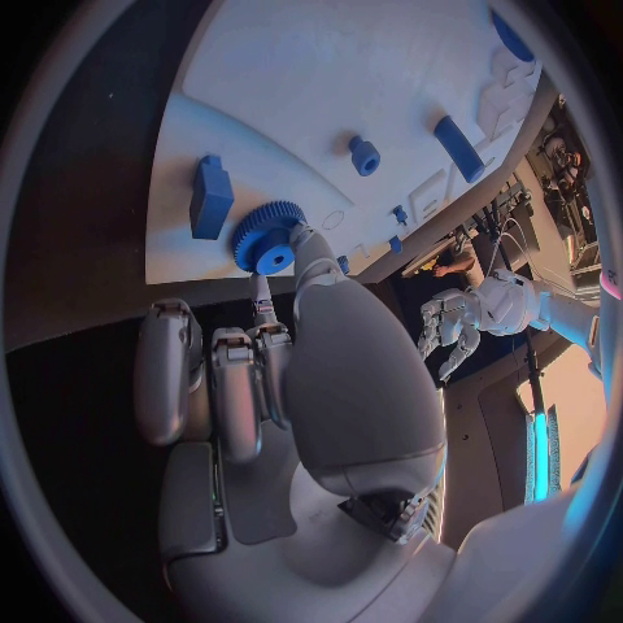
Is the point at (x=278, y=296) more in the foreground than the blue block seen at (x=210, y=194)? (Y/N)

N.

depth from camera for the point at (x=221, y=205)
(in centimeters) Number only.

6.1

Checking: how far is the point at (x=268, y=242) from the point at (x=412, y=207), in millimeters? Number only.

199

